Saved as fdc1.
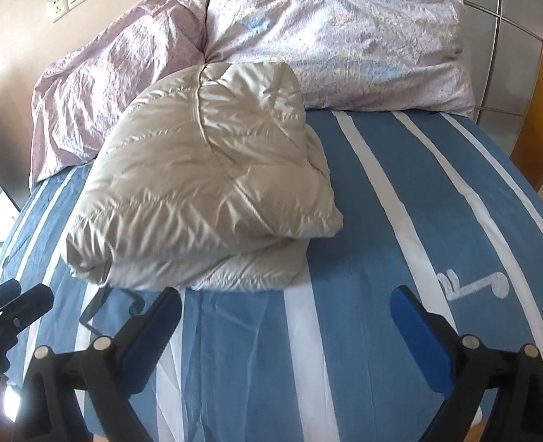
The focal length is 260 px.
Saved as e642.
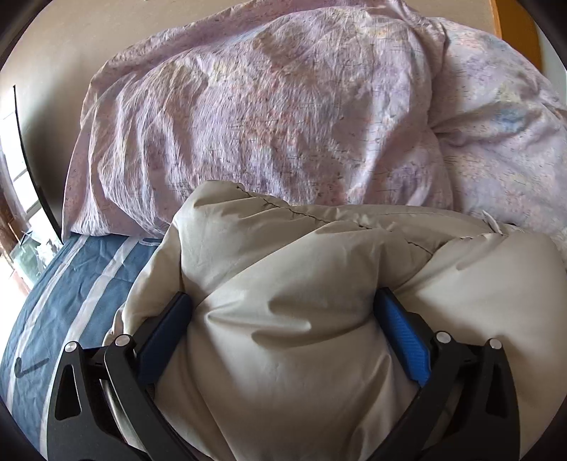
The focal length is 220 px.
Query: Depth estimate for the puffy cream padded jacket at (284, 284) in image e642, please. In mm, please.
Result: 89 millimetres
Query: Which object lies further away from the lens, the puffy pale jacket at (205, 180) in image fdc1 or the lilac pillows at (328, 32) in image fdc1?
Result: the lilac pillows
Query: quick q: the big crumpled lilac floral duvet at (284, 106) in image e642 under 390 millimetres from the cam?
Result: yes
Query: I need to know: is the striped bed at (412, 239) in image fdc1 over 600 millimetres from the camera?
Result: no
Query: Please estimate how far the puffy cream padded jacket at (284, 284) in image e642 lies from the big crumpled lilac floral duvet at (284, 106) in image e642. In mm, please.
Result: 147 millimetres
